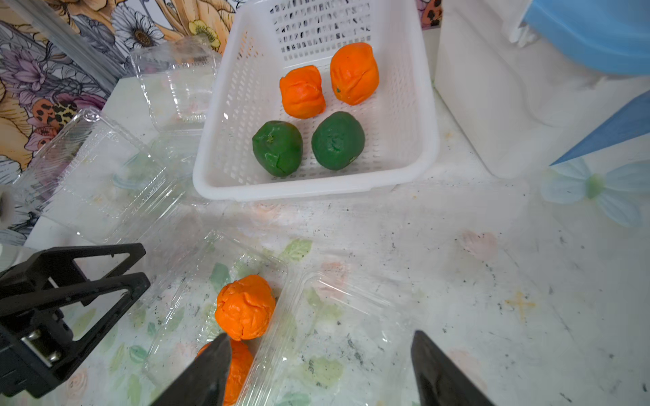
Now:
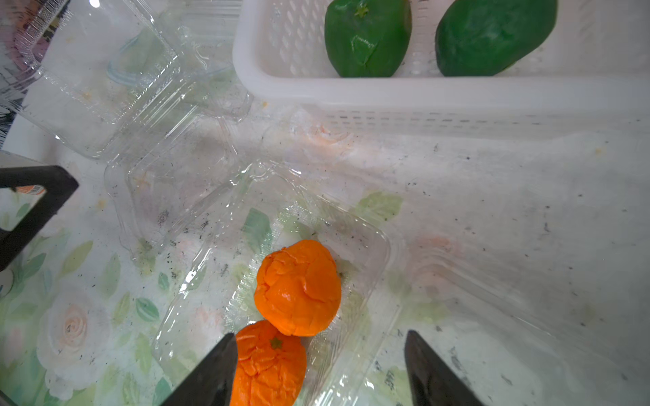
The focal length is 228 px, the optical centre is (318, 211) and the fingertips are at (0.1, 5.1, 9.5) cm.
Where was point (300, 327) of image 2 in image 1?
[245, 327]
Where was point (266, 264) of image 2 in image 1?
[223, 290]
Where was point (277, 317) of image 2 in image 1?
[230, 324]
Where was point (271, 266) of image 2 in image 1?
[226, 290]
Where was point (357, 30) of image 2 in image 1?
[268, 149]
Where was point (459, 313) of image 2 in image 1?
[350, 309]
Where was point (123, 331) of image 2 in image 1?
[118, 375]
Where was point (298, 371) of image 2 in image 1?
[243, 365]
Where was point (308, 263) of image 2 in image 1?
[250, 285]
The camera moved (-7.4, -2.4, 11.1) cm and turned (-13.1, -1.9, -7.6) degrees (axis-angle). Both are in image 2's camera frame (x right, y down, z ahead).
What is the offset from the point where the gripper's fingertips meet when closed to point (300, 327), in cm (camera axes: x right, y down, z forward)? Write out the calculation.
Match in image 1: (245, 327)
Lens distortion: small
Corrected for the turn = (245, 327) rotated by (13.1, 1.9, 7.6) degrees = (248, 258)
Disparity in y = 258 - 327 = -69 px
Pixels from centre = 258 - 211 = 47 px
Depth = (focal length × move down - pixels from centre × move ahead) / disparity = (228 × (-2.4) - 47 × 11.1) / (-69) = (-547.2 - 521.7) / (-69) = -1068.9 / (-69) = 15.5 cm
Right of the camera ≈ -1.3 cm
Down from the camera ≈ 7.4 cm
From the fingertips = (right, down, depth) - fingertips = (-1.3, 7.4, 15.5) - (0.1, 5.1, 9.5) = (-1.4, 2.3, 6.0) cm
Is that point where the fingertips would close? no
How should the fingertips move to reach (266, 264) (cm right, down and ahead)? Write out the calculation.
Match in image 1: (223, 290)
Lens distortion: small
Corrected for the turn = (223, 290) rotated by (13.1, 1.9, 7.6) degrees = (230, 223)
Disparity in y = 223 - 264 = -41 px
Pixels from centre = 223 - 211 = 12 px
Depth = (focal length × move down - pixels from centre × move ahead) / disparity = (228 × (-2.4) - 12 × 11.1) / (-41) = (-547.2 - 133.2) / (-41) = -680.4 / (-41) = 16.6 cm
Right of the camera ≈ -3.8 cm
Down from the camera ≈ 3.6 cm
From the fingertips = (right, down, depth) - fingertips = (-3.8, 3.6, 16.6) - (0.1, 5.1, 9.5) = (-3.9, -1.5, 7.1) cm
Is that point where the fingertips would close? no
